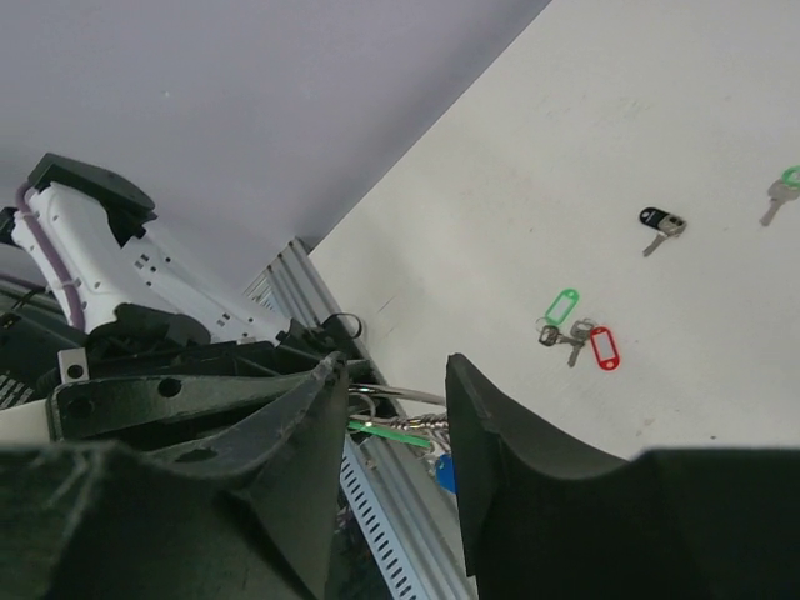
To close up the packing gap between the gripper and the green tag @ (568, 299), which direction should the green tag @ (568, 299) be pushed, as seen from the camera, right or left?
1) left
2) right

1

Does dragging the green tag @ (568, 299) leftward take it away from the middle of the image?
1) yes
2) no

2

